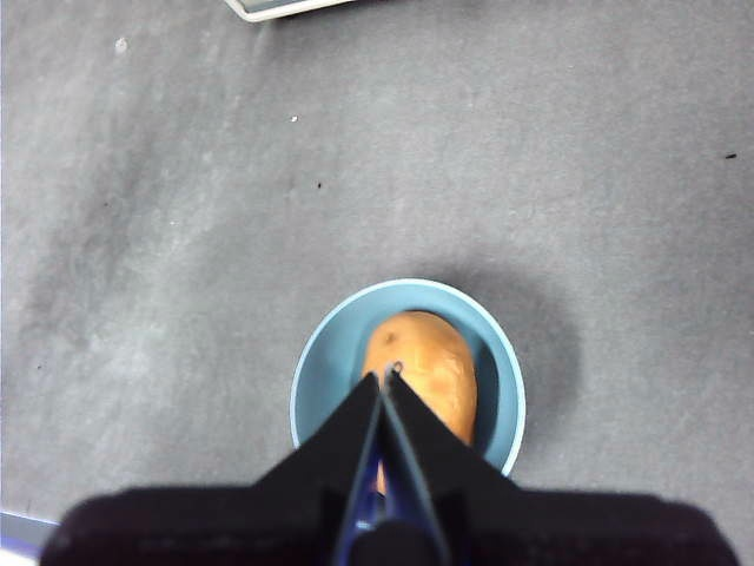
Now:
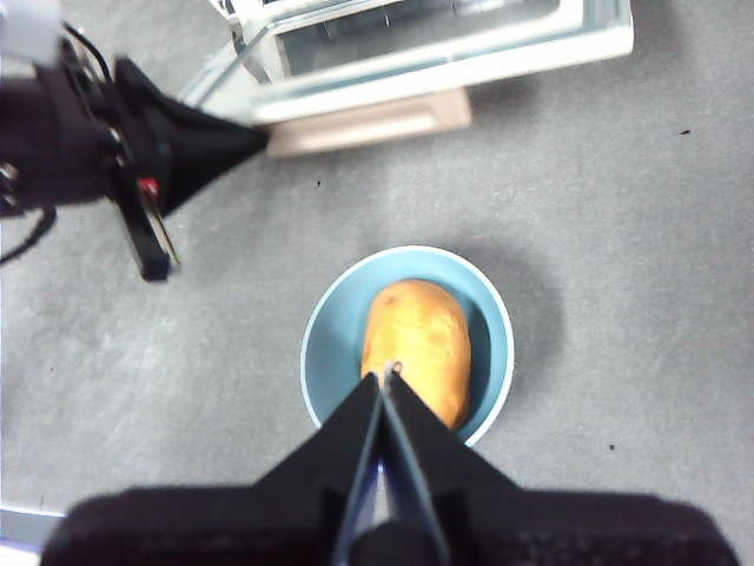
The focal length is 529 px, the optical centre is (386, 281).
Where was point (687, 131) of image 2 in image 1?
[733, 155]
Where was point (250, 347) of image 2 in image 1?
[242, 362]
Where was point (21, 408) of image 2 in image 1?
[9, 406]
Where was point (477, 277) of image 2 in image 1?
[484, 317]
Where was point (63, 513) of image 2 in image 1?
[52, 518]
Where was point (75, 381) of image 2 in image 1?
[63, 383]
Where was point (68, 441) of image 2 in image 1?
[55, 446]
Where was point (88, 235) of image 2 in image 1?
[77, 225]
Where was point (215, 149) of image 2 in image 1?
moved
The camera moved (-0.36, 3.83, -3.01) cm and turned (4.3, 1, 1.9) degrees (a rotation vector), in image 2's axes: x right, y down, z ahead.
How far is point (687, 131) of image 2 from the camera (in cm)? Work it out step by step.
In image 1: (733, 155)
Lens distortion: small
Without the rotation = (733, 155) rotated by (-4.3, -1, -1.9) degrees = (711, 187)
Shift in y = 187 − 131 = 56 px
Pixels from centre = 187 − 281 = -94 px
Depth = (focal length × move down − pixels from centre × move ahead) / shift = (529 × 3.83 − (-94) × (-3.01)) / 56 = (2026.07 − 282.94) / 56 = 1743.13 / 56 = 31.1 cm
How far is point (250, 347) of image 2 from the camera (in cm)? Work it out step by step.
In image 1: (242, 362)
Lens distortion: small
Without the rotation = (242, 362) rotated by (-4.3, -1, -1.9) degrees = (233, 409)
Shift in y = 409 − 347 = 62 px
Pixels from centre = 409 − 281 = 128 px
Depth = (focal length × move down − pixels from centre × move ahead) / shift = (529 × 3.83 − 128 × (-3.01)) / 62 = (2026.07 − (-385.28)) / 62 = 2411.35 / 62 = 38.9 cm
